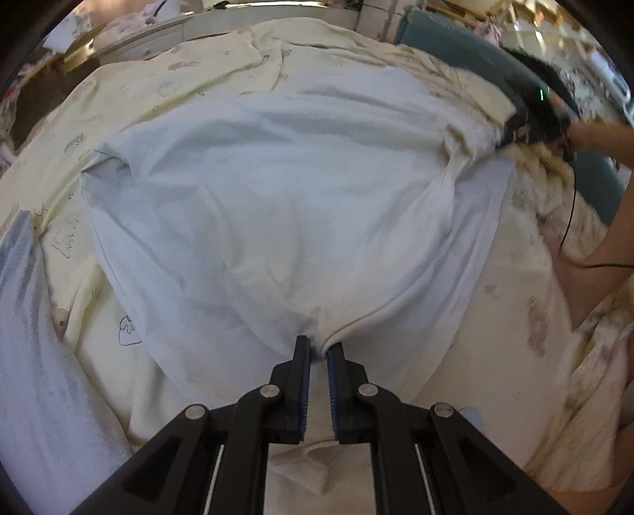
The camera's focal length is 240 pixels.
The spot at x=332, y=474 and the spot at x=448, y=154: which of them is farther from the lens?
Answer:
The spot at x=448, y=154.
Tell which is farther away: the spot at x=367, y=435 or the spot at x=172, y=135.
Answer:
The spot at x=172, y=135.
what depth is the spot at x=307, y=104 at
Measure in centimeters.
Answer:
19.4 cm.
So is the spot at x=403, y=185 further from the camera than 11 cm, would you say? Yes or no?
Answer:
Yes.
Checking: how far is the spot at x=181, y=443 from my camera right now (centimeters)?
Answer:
4.9 cm.
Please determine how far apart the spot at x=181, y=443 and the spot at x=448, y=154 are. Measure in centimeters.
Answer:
28.7 cm.
